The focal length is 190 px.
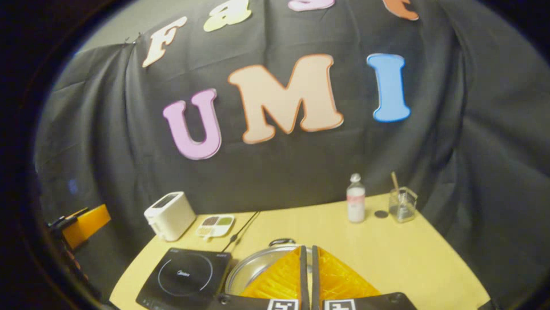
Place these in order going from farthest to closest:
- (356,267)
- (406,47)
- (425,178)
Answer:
(425,178) > (406,47) > (356,267)

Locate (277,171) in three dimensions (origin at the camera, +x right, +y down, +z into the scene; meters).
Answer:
(0.008, 0.071, 0.678)

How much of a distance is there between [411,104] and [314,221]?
2.049 feet

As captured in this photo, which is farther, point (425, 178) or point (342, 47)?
point (425, 178)

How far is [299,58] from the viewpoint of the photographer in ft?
1.775

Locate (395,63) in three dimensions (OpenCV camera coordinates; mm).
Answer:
(412, -402, 487)

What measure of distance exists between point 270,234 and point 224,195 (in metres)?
0.282

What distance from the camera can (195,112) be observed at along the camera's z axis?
650mm

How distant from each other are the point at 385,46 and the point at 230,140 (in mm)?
708

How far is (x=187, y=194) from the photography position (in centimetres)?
76.7

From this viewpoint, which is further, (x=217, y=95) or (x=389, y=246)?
(x=217, y=95)

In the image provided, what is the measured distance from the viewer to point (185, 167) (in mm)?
724

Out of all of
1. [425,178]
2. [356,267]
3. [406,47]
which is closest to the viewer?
[356,267]

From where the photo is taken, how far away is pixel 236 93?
0.608 m

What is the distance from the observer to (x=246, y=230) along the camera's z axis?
2.056 feet

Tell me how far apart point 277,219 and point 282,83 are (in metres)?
0.562

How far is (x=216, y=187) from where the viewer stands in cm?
73.4

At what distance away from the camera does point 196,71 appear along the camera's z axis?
601 millimetres

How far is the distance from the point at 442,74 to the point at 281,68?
63.8 centimetres

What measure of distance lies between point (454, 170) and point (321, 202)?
657 millimetres

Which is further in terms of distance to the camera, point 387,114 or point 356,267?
point 387,114

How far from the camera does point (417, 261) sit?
0.279 metres

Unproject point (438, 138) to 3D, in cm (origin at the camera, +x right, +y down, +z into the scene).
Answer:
(66.6, -10.3, 53.6)
